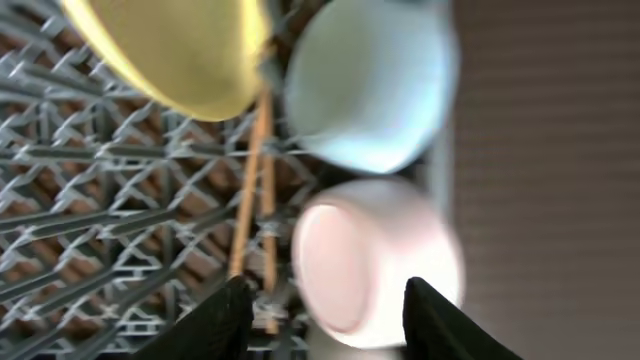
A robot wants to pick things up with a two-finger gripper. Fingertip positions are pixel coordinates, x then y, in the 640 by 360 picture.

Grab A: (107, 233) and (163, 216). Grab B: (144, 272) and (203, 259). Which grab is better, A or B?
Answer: A

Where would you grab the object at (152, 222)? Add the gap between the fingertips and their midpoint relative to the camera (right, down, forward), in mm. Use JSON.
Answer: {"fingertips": [[127, 206], [142, 237]], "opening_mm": 25, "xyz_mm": [-137, 30, 236]}

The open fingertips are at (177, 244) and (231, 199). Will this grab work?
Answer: Yes

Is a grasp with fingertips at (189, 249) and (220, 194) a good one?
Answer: Yes

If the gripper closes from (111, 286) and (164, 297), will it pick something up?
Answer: Yes

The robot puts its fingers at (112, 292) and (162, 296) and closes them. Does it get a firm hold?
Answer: Yes

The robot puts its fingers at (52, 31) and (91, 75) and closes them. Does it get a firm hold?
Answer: No

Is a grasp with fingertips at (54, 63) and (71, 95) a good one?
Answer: Yes

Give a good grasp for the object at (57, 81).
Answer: [[44, 101], [55, 56]]

